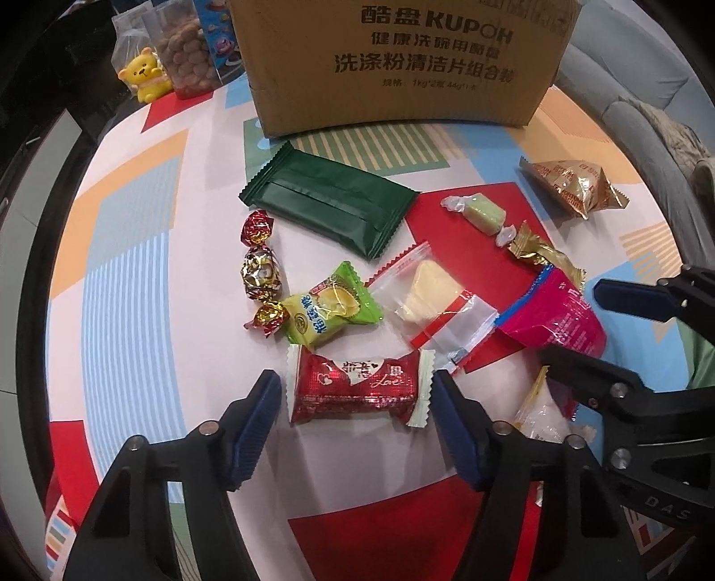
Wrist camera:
Is the table @ 134,250 located more distant from the camera compared to the red candy @ 358,389? (Y/N) Y
Compute the depth of the green snack @ 331,309 in camera coordinates. 11.7 centimetres
Estimate how far from the lens the spot at pixel 327,482 is. 10.9 centimetres
Please report the distance between the lens and the spot at pixel 306,269. 14.0 centimetres
